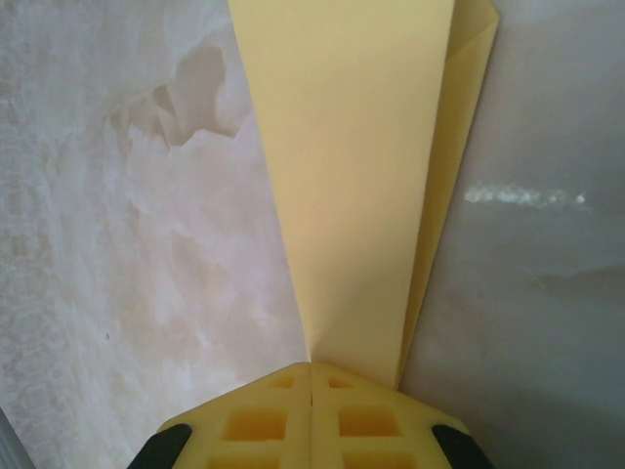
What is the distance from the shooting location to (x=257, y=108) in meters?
0.091

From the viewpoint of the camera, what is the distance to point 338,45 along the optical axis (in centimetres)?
7.2

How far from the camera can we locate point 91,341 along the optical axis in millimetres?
194

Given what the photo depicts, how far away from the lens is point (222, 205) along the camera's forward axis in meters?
0.110

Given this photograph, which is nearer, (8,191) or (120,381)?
(120,381)

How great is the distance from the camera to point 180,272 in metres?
0.130

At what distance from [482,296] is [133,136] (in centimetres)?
13.0

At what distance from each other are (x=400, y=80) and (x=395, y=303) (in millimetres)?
41

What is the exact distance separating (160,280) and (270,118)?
0.264ft

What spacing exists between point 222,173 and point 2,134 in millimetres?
241

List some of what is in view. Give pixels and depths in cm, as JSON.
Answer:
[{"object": "paper", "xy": [351, 176], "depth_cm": 7.6}]

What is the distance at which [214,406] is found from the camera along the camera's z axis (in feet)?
0.227

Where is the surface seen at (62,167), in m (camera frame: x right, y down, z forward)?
(-0.126, -0.036, 0.191)

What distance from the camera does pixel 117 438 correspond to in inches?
7.33

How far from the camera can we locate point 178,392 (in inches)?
5.54

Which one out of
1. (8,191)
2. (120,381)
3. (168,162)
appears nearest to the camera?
(168,162)

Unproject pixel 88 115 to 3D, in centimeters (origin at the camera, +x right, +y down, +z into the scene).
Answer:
(-9.7, -5.3, 16.4)

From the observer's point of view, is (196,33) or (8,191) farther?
(8,191)
